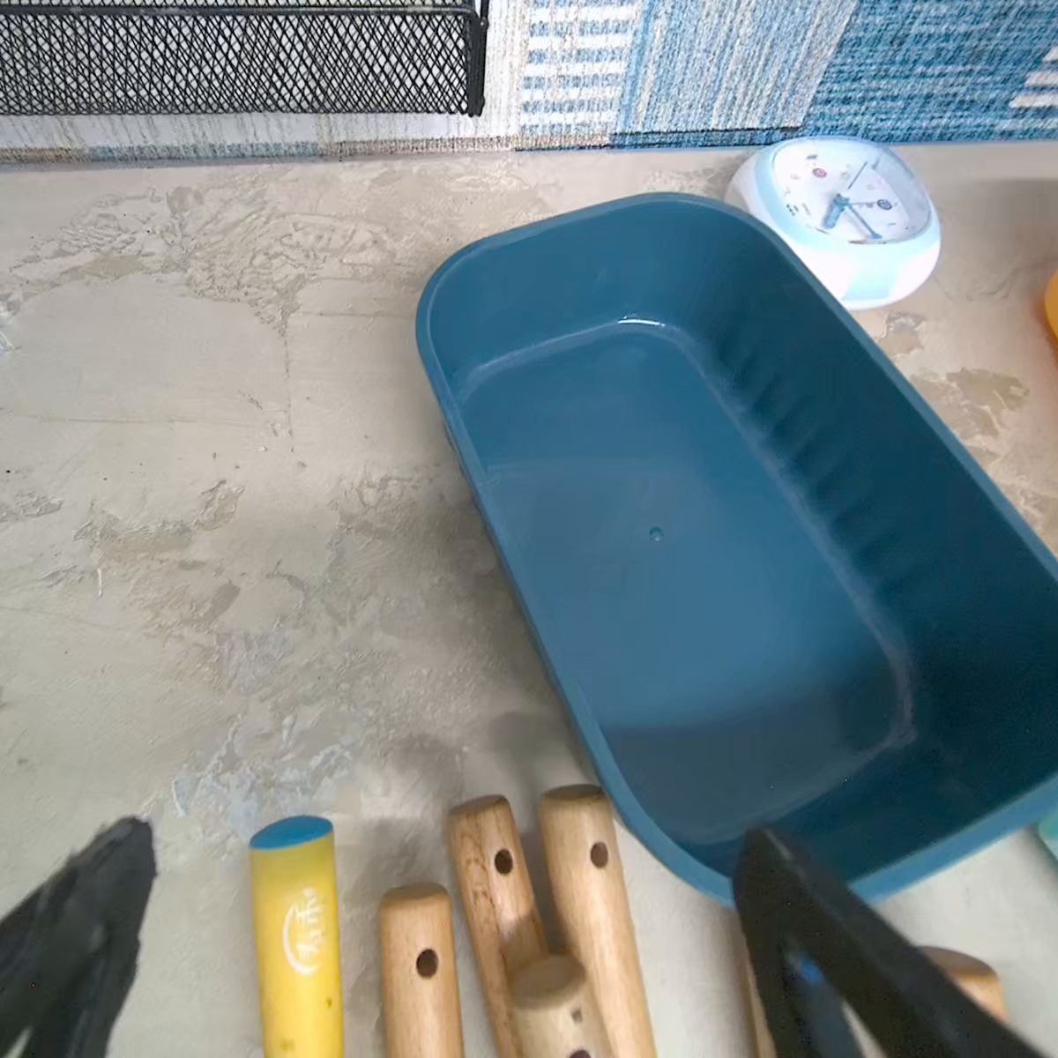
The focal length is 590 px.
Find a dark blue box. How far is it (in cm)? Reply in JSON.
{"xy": [685, 548], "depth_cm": 25.9}
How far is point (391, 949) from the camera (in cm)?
17.4
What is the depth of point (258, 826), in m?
0.21
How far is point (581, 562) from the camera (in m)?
0.26
